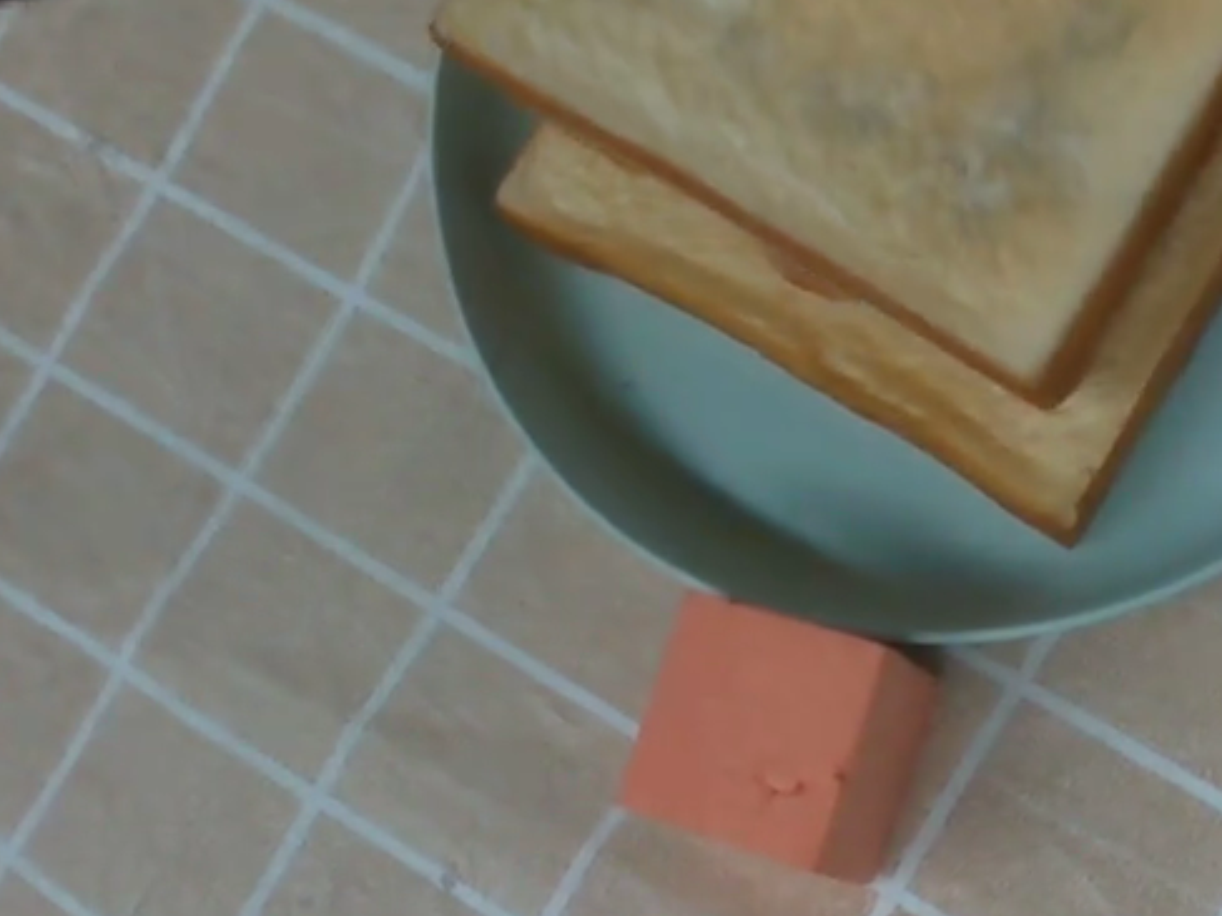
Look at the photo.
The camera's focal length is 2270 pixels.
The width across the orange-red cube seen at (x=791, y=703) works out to 4.3 cm.
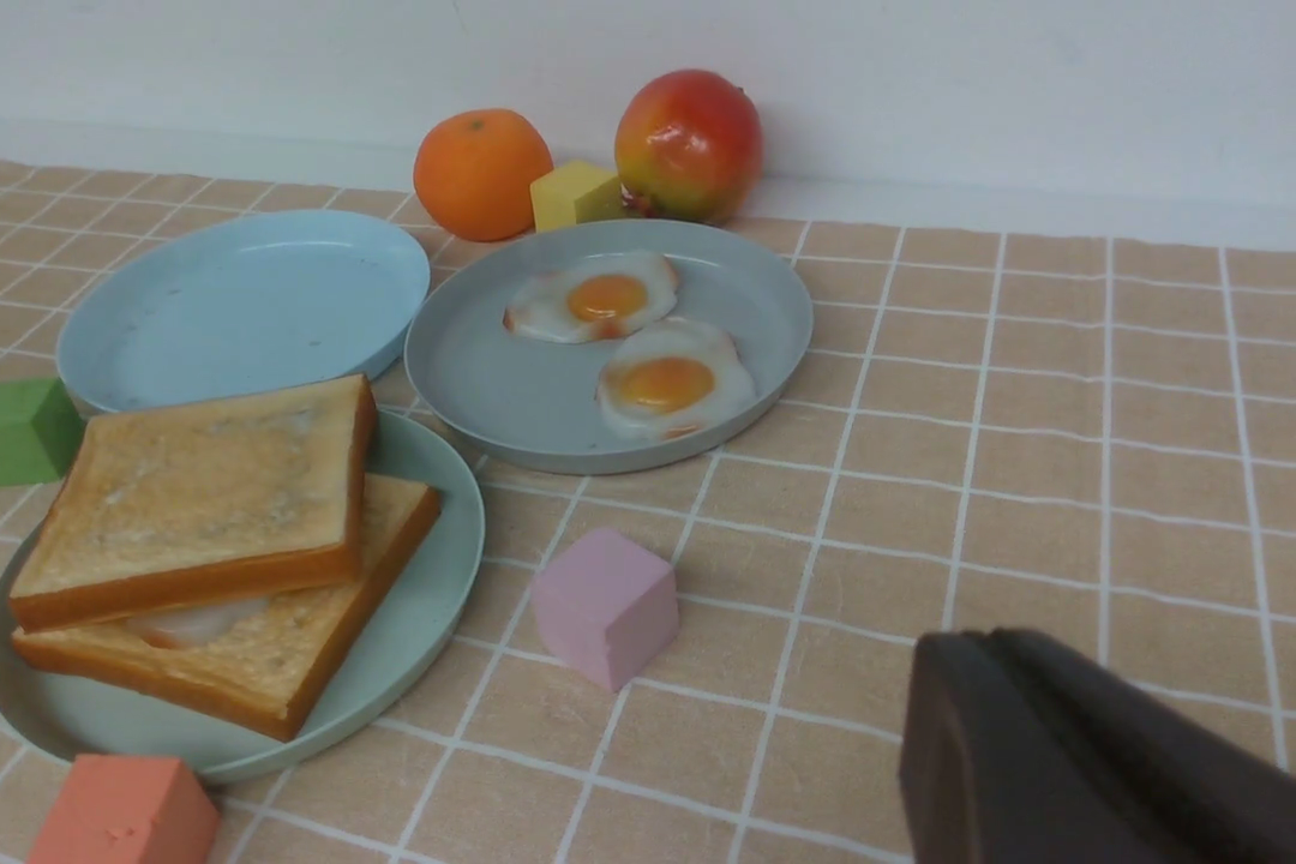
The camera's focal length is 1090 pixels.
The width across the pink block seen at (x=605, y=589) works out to 4.7 cm.
